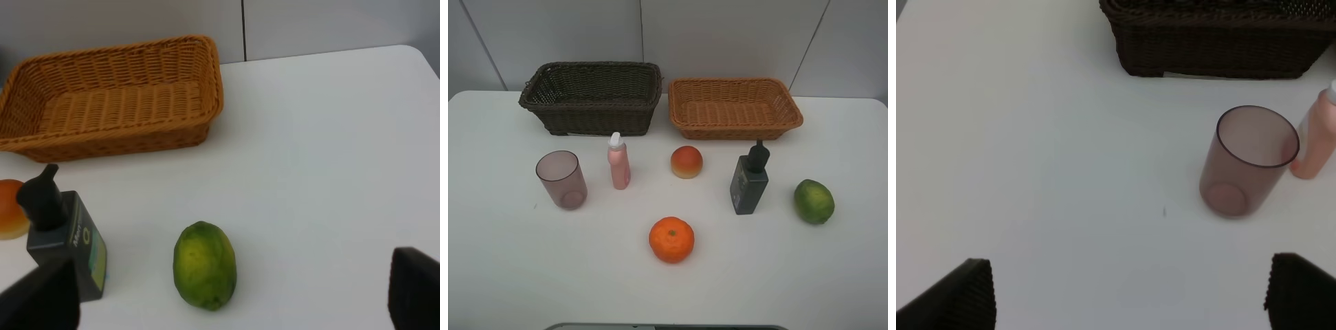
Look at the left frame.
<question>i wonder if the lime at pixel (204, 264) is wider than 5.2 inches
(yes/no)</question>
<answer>No</answer>
